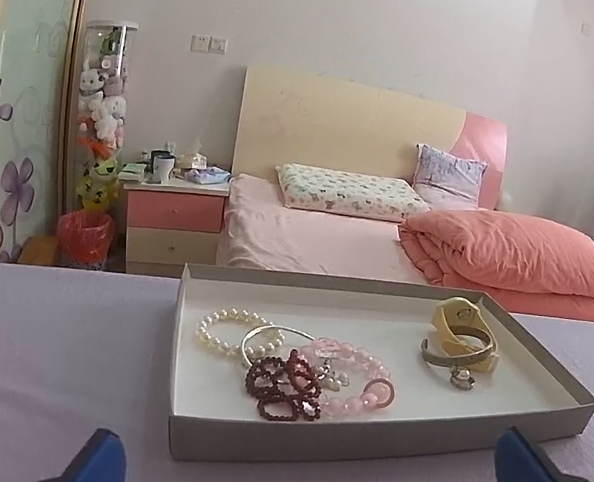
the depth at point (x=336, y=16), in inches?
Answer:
~82.7 inches
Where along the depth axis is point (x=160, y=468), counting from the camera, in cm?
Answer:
~22.3 centimeters
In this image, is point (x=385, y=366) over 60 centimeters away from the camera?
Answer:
nope
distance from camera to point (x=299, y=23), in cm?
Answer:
~208.7 centimeters
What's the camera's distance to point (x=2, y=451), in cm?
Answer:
~20.1 centimeters
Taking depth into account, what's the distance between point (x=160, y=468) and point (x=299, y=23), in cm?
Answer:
~223.6 centimeters
